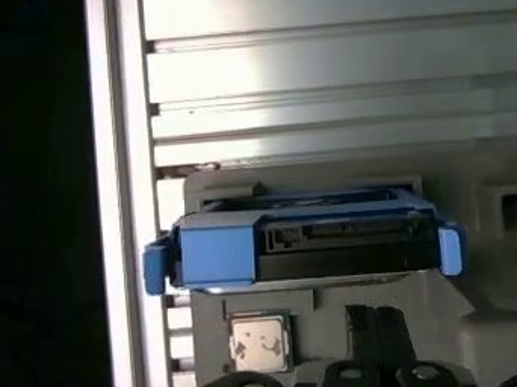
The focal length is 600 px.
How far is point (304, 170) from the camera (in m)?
0.368
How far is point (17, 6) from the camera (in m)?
1.208
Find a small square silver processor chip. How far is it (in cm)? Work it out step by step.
Position in the image: (259, 337)
Opposite edges: (230, 343), (289, 343)
Span in the image = 289 - 230 = 59 px
Physical span ≈ 3.4 cm
Distance = focal length · physical span / span in the image = 600 · 3.4 / 59 = 34.6 cm
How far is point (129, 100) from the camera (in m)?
0.375
